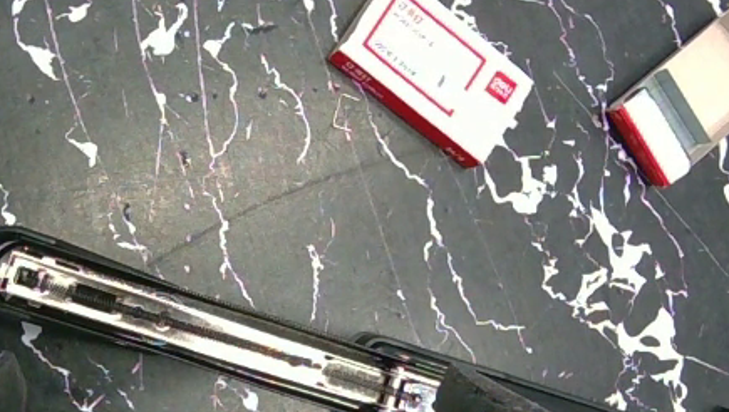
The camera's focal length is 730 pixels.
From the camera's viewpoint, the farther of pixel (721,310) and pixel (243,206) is pixel (721,310).
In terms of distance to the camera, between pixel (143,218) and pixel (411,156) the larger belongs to pixel (411,156).
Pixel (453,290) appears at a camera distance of 286 mm.
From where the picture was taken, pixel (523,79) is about 291 mm away.
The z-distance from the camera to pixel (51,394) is 226 mm.
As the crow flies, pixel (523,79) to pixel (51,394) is 206 mm.
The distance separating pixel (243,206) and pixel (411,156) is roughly 68 mm.
